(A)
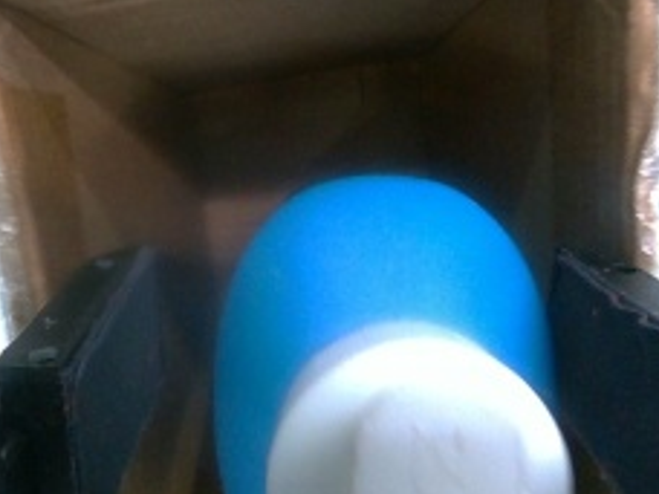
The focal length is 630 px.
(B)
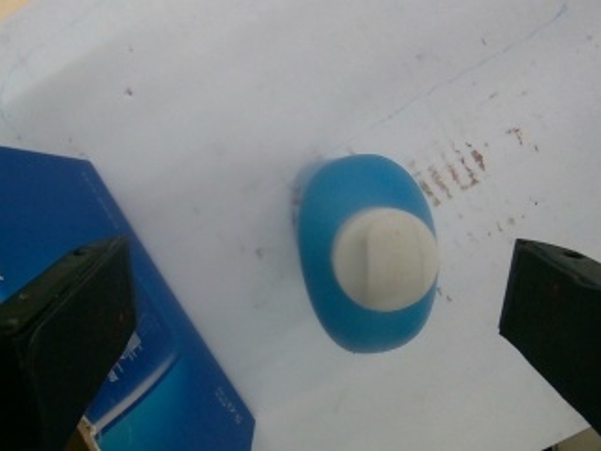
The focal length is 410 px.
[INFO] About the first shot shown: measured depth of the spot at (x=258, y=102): 0.257 meters
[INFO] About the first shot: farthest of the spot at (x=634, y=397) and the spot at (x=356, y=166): the spot at (x=356, y=166)
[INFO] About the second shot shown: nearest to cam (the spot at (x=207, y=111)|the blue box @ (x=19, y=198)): the blue box @ (x=19, y=198)
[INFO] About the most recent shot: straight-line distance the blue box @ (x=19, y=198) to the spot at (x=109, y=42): 0.161 meters
